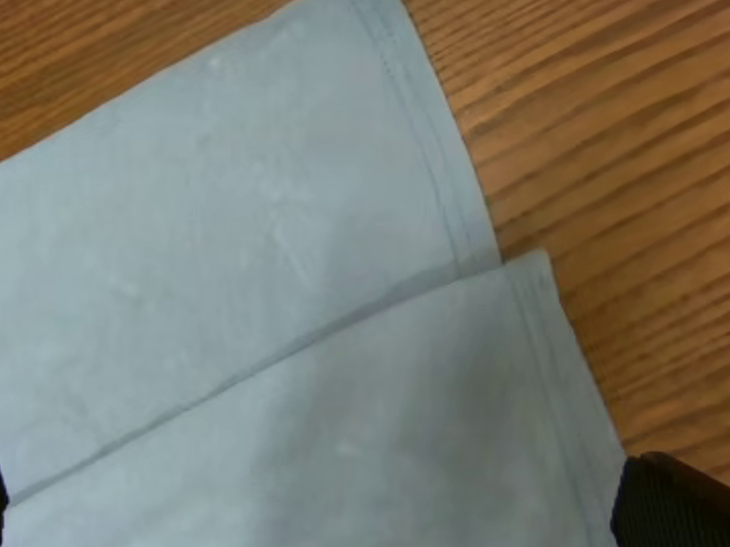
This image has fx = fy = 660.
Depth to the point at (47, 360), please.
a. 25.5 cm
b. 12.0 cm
a
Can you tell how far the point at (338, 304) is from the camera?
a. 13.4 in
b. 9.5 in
b
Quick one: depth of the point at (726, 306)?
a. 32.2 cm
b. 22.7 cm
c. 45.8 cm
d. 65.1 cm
b
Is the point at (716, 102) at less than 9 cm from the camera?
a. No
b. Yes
a
